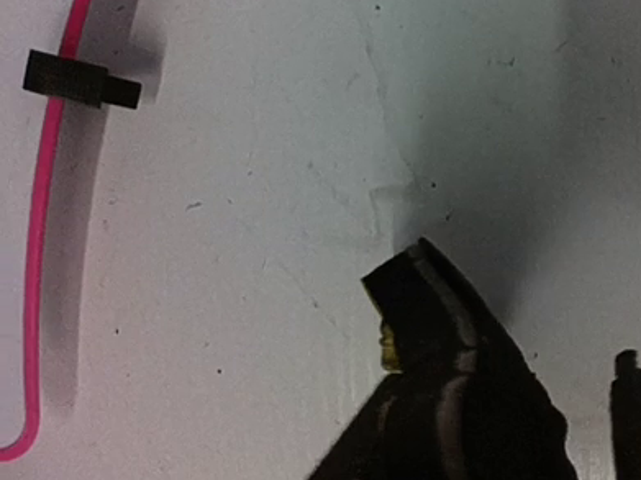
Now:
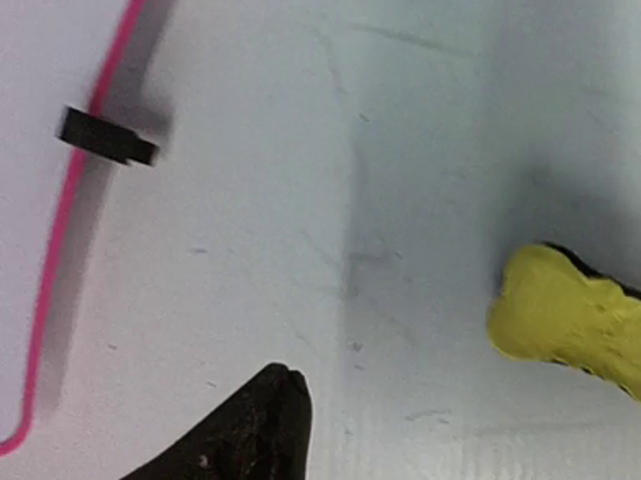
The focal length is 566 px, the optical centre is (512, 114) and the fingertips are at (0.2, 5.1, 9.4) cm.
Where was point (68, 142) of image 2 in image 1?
[37, 92]
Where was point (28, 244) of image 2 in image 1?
[16, 219]
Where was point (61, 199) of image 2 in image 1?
[38, 160]
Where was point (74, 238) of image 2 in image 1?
[73, 205]
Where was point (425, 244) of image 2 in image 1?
[466, 165]
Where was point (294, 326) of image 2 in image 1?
[307, 292]
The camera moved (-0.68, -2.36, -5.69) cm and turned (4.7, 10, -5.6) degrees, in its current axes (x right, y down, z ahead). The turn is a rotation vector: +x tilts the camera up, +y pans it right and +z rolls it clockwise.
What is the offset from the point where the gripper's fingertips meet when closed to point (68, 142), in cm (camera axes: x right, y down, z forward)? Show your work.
Same point in image 1: (37, 92)
Lens distortion: too large to triangulate
Depth ≈ 16.3 cm
Right of the camera ≈ -16.3 cm
Down from the camera ≈ 1.0 cm
Offset = (right, down, depth) - fingertips = (-16.3, 1.0, 16.3) - (0.2, 5.1, 9.4) = (-16.5, -4.1, 6.9) cm
Would closing now pinch that exact spot? no
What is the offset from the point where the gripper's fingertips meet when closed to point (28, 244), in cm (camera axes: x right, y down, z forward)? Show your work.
Same point in image 1: (16, 219)
Lens distortion: too large to triangulate
Depth ≈ 15.9 cm
Right of the camera ≈ -18.8 cm
Down from the camera ≈ 5.1 cm
Offset = (right, down, depth) - fingertips = (-18.8, 5.1, 15.9) - (0.2, 5.1, 9.4) = (-19.0, 0.0, 6.5) cm
Would closing now pinch that exact spot? no
